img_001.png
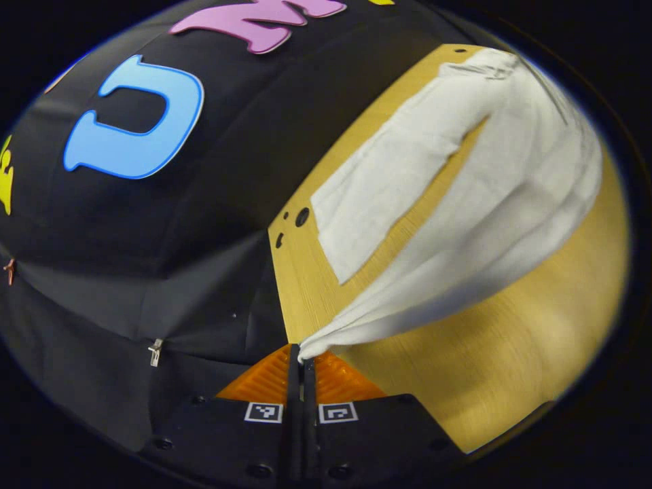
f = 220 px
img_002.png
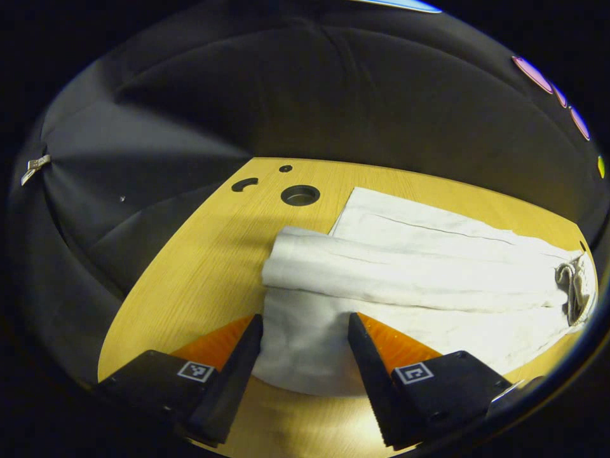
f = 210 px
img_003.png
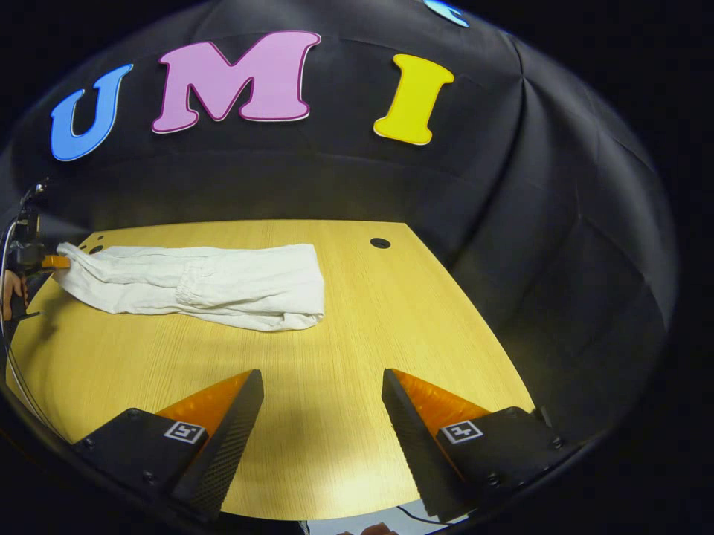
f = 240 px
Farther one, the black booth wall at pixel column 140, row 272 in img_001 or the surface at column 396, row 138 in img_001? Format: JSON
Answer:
{"estimate": "black booth wall at pixel column 140, row 272 in img_001"}
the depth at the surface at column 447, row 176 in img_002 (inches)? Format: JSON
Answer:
{"estimate_in": 12.4}
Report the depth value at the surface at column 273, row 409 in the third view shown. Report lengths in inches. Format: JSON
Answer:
{"estimate_in": 9.3}
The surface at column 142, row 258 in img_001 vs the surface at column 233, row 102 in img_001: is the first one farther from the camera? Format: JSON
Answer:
{"estimate": true}
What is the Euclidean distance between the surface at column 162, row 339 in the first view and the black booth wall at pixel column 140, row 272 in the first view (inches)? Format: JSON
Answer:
{"estimate_in": 9.7}
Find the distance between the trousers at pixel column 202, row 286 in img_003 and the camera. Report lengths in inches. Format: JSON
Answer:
{"estimate_in": 13.2}
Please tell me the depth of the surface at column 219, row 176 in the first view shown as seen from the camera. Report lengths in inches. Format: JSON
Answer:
{"estimate_in": 17.4}
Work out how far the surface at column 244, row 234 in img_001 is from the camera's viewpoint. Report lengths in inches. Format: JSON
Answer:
{"estimate_in": 24.7}
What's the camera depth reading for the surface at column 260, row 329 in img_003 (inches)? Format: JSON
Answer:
{"estimate_in": 13.3}
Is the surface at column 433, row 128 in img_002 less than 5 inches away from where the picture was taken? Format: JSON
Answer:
{"estimate": false}
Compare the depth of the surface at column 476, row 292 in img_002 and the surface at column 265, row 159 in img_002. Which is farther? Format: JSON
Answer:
{"estimate": "surface at column 265, row 159 in img_002"}
